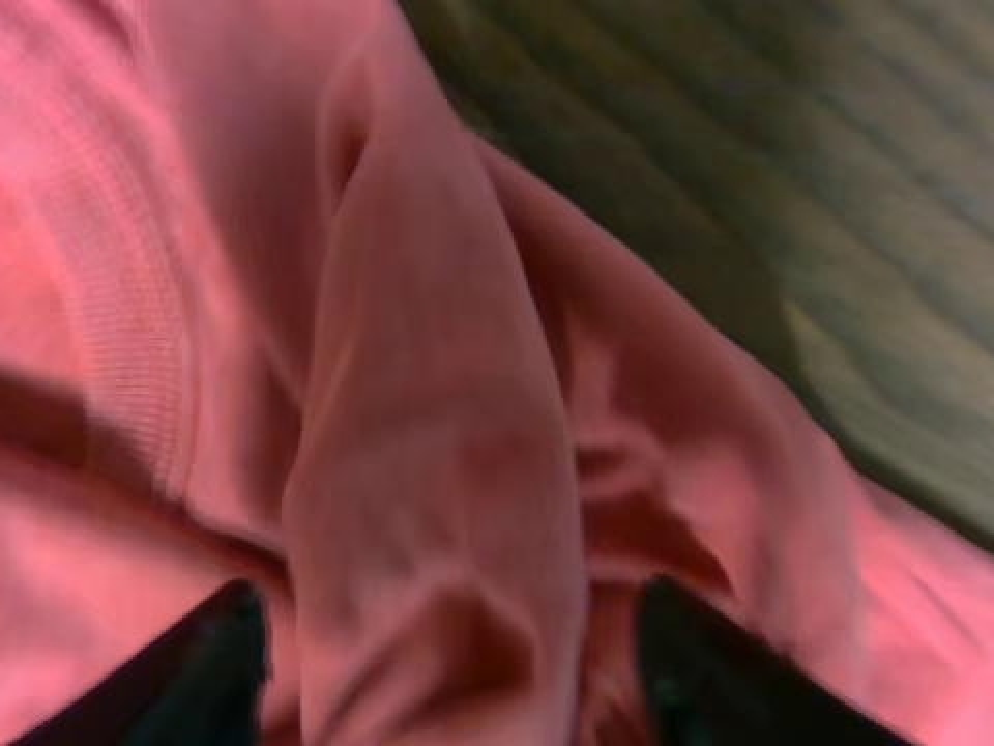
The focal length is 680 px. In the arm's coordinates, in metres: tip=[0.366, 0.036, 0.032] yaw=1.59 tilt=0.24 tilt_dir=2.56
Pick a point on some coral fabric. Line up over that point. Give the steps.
Coral fabric: pixel (220, 338)
Going straight down, the gripper lands at: (437, 575)
Error right in the image ≈ -0.034 m
Error up in the image ≈ 0.033 m
Image right, in the arm's axes = (cos(yaw), sin(yaw)) = (cos(1.59), sin(1.59)) = (-0.019, 1.000)
Image up, in the arm's axes = (-sin(yaw), cos(yaw)) = (-1.000, -0.019)
Move = error right * image right + error up * image up = -0.034 * (-0.019, 1.000) + 0.033 * (-1.000, -0.019) = (-0.032, -0.035) m
Goal = tip + move = (0.366, 0.036) + (-0.032, -0.035) = (0.334, 0.001) m
Distance to move = sqrt((-0.032)^2 + (-0.035)^2) = 0.047 m
Lined up before moving (within 0.02 m)? 0.047 >= 0.02, so no
